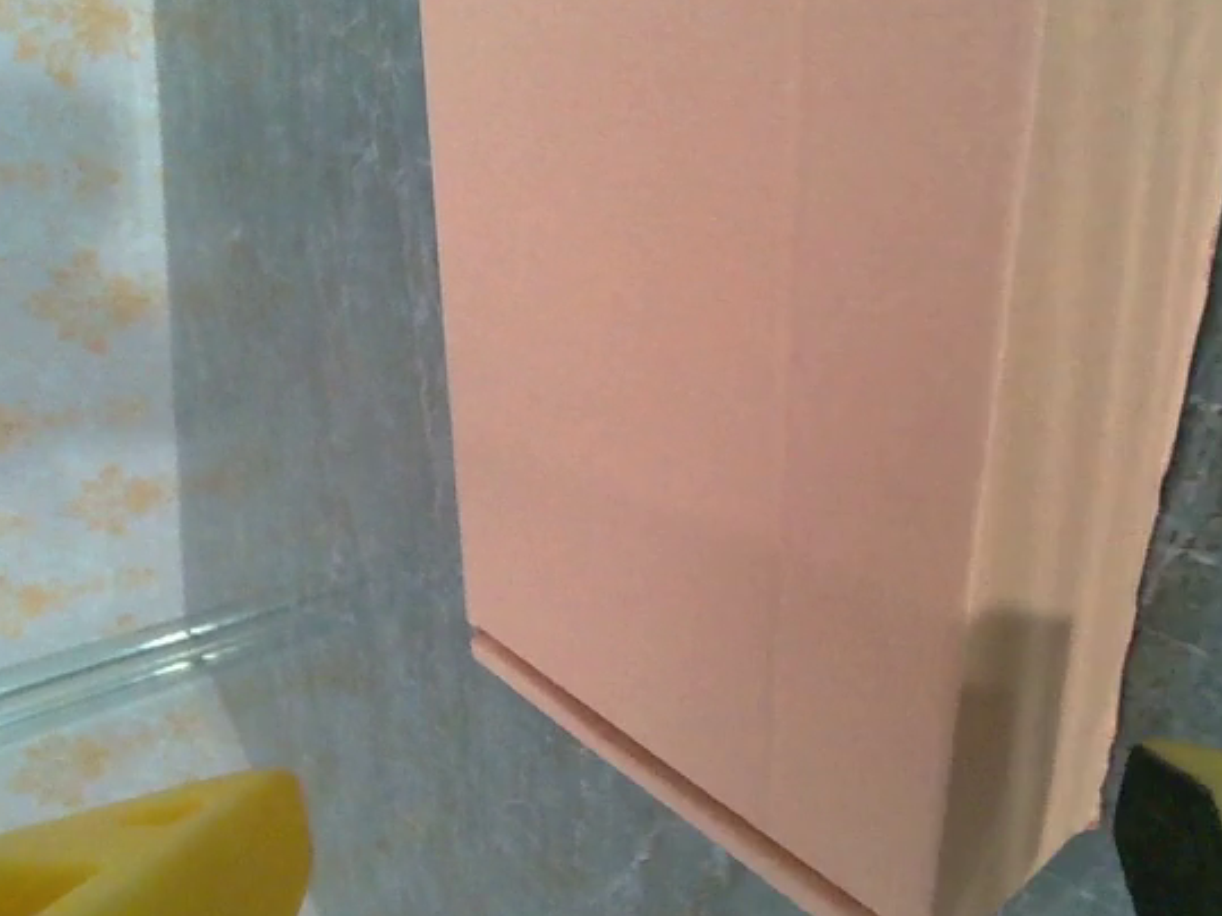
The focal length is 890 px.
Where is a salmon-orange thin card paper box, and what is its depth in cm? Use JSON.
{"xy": [830, 207], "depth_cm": 8.7}
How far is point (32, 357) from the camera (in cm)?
44.8
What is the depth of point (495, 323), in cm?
13.7
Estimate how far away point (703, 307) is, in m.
0.103
